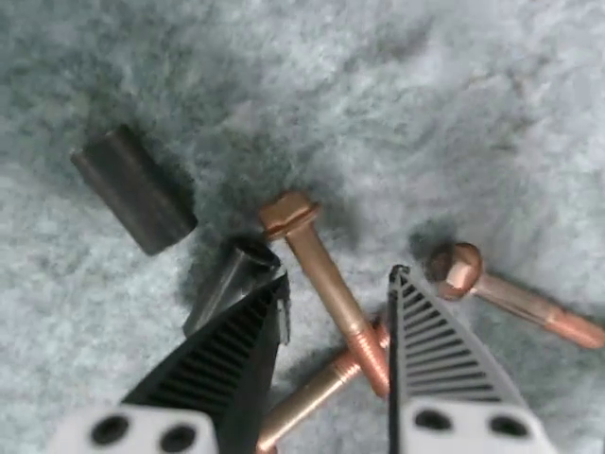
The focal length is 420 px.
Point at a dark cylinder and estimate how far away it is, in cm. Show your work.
Position in the image: (114, 165)
Endpoints: (96, 141), (175, 242)
Apparent size = √((175 - 96)² + (242 - 141)²) = 128 px
Real size ≈ 3.2 cm
Distance from the camera = focal length × real size / apparent size = 420 × 3.2 / 128 = 10.5 cm
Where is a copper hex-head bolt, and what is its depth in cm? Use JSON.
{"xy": [455, 265], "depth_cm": 12.9}
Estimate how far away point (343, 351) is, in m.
0.147
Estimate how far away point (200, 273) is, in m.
0.134
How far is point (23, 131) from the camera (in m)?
0.118
